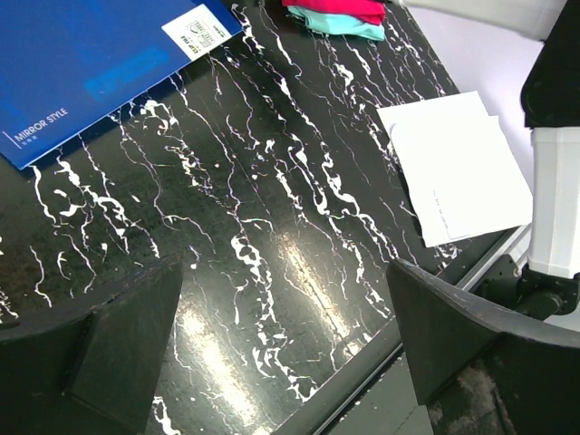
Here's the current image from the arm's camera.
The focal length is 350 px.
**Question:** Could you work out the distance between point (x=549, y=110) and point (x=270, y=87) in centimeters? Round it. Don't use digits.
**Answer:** thirty-three centimetres

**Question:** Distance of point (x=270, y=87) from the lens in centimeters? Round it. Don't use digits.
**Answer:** fifty centimetres

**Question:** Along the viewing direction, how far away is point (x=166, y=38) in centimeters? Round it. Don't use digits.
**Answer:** forty-four centimetres

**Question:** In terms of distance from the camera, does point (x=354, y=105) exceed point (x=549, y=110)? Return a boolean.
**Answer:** true

